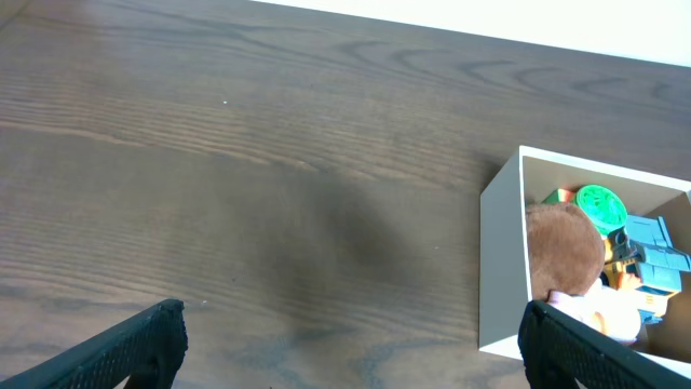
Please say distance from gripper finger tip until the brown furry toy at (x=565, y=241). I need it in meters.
Approximately 0.289 meters.

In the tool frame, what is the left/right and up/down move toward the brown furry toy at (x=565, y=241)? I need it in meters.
Right 0.193 meters, then down 0.101 meters.

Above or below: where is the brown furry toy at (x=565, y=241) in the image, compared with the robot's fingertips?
Above.

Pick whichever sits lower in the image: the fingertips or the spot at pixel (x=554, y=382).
The spot at pixel (x=554, y=382).

